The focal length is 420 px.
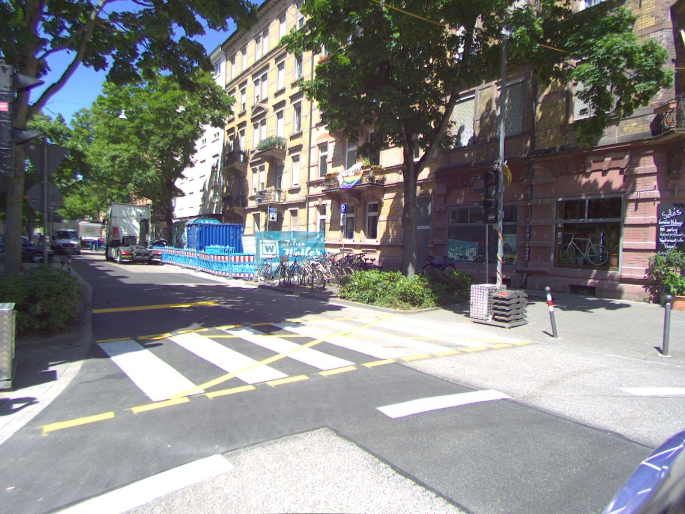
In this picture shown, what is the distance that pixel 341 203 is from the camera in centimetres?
2329

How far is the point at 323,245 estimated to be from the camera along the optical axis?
2437 centimetres

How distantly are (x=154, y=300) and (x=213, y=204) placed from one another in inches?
1114

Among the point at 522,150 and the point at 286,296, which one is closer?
the point at 286,296

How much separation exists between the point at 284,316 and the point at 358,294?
3.06 meters

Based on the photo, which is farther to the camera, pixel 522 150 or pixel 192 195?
pixel 192 195

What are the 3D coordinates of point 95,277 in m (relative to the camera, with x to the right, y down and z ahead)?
(-9.56, 0.78, 15.85)

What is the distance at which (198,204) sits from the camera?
40.4 m

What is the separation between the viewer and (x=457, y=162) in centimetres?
1720

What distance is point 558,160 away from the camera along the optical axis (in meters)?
14.1

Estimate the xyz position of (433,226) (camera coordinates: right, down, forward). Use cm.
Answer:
(380, -123, 1814)

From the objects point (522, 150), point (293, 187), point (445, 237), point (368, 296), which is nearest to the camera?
point (368, 296)

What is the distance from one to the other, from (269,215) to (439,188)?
14493mm

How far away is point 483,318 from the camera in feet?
29.9

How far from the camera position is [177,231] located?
85.8 ft

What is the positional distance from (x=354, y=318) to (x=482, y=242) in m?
8.83

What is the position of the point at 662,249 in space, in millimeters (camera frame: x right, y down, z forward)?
(8271, -199, 11611)

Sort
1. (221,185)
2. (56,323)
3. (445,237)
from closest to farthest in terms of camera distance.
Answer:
(56,323) → (445,237) → (221,185)

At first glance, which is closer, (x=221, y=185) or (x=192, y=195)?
(x=221, y=185)

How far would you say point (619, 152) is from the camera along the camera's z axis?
12.8 m

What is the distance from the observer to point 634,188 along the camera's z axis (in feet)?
41.2

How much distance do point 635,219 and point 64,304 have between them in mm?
15258

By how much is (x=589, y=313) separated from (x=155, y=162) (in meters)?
30.8
